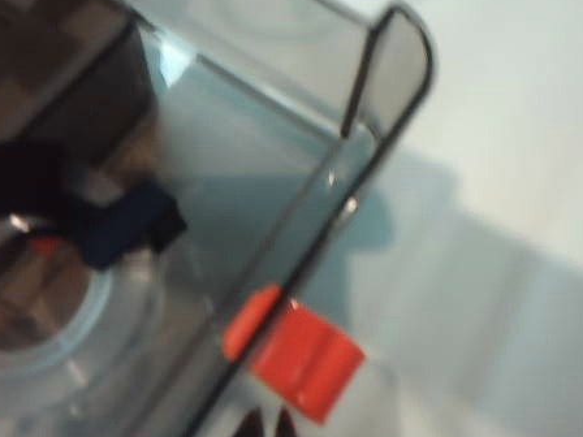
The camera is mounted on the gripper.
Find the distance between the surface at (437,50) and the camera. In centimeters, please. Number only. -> 23.5
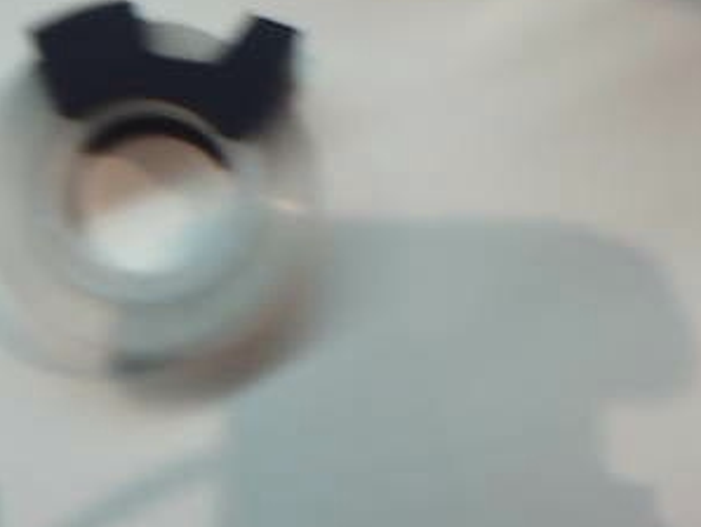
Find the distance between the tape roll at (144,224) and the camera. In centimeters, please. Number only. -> 16.5
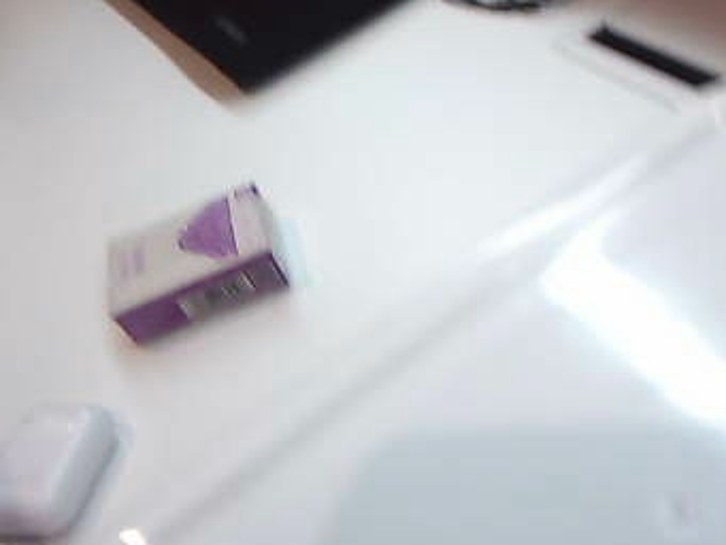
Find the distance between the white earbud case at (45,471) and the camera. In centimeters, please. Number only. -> 38.6
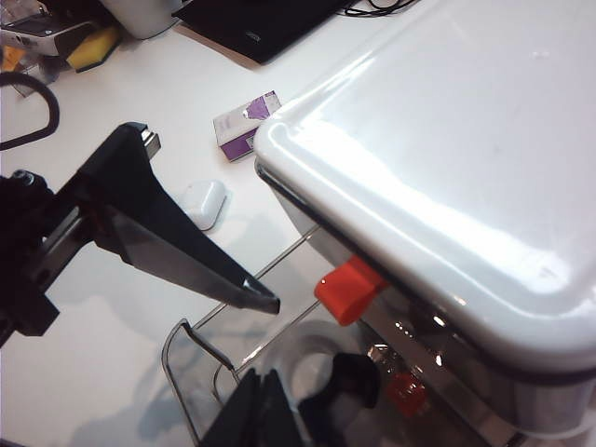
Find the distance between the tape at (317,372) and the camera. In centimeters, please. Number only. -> 24.5
